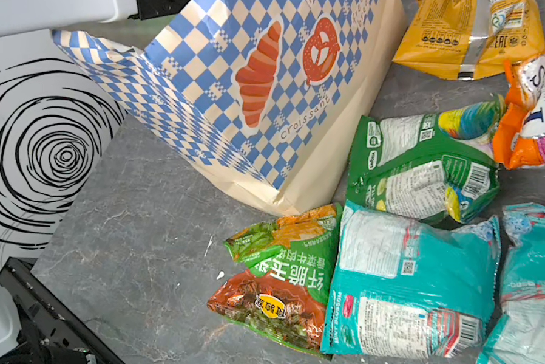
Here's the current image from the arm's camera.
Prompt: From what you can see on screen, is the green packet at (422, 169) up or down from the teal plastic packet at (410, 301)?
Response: Up

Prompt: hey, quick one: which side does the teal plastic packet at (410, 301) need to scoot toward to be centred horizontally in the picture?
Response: Left

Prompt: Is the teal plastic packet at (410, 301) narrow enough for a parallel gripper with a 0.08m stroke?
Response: No

